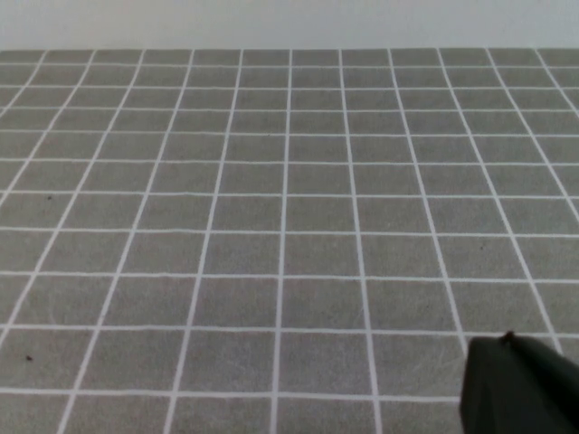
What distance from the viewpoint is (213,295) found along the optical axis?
28.3cm

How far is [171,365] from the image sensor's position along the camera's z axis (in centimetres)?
24.9

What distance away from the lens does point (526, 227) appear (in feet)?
1.106

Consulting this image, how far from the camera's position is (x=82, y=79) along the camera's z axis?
1.519 ft

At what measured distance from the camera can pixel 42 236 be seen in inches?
12.19

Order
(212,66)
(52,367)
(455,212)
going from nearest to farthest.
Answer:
(52,367), (455,212), (212,66)

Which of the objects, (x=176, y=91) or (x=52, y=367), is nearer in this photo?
(x=52, y=367)

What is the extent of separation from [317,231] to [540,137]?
0.200 meters

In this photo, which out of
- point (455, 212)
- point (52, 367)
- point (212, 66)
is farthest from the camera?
point (212, 66)

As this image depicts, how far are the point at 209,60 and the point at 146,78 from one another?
6.3 cm

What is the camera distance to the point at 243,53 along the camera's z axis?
1.681 feet

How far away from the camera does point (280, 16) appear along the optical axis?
48.6 centimetres

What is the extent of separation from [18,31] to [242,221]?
31.6 centimetres

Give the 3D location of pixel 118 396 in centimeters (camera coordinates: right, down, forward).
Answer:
(-7.2, 7.1, 23.5)

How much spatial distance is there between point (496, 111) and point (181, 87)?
0.254 metres

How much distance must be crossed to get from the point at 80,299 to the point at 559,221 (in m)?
0.283

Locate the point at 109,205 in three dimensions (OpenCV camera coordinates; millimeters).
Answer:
(-109, -14, 335)

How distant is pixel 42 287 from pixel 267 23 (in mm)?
315

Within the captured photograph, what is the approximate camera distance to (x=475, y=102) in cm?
44.6

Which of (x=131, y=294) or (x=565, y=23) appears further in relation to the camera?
(x=565, y=23)

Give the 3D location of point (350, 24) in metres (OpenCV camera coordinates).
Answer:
(0.056, -0.182, 0.491)

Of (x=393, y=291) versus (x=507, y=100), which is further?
(x=507, y=100)

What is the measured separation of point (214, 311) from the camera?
27.4 cm
